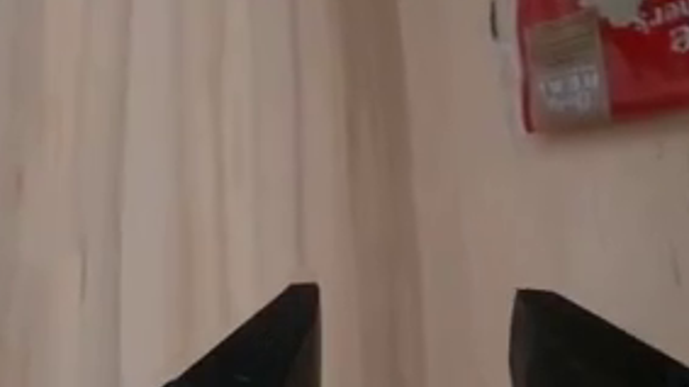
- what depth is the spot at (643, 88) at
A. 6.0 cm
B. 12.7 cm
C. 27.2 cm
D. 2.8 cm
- C
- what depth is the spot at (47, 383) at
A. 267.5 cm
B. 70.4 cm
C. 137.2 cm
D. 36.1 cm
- D
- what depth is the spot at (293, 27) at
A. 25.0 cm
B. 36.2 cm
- B
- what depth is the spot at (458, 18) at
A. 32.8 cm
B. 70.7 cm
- A
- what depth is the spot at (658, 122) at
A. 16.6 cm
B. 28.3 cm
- B
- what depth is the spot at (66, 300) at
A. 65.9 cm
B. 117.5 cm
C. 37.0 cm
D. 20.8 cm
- C
